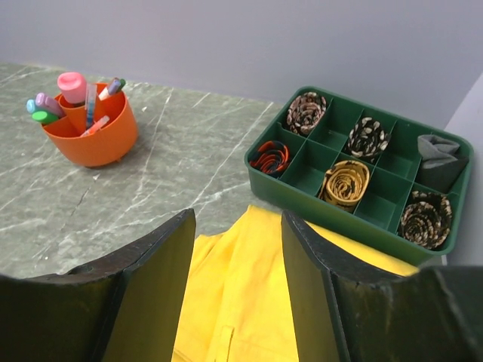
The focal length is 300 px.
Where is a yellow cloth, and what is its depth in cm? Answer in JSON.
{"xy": [235, 318], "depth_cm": 36.3}
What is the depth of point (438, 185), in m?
0.45
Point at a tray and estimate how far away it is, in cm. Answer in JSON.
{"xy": [294, 197], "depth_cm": 44.0}
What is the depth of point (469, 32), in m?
0.47
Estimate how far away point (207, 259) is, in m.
0.43
